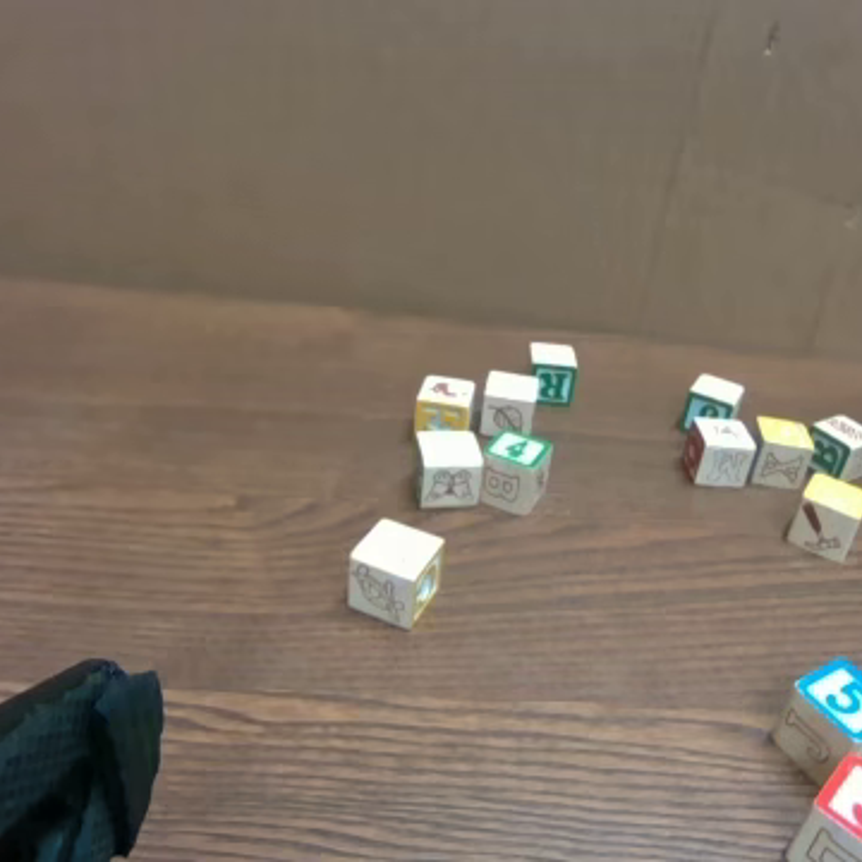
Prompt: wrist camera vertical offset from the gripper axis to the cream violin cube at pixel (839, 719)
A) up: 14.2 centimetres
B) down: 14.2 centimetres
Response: B

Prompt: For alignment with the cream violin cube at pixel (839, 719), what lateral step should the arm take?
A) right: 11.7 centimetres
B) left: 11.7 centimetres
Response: A

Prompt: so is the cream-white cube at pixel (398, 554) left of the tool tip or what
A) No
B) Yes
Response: B

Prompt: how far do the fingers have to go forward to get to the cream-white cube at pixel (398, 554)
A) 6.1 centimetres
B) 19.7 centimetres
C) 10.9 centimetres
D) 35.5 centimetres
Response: B

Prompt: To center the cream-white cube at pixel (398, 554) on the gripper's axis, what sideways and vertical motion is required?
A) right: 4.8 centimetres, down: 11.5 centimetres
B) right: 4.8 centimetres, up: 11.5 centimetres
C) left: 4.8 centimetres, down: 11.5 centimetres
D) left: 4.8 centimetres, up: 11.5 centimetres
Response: C

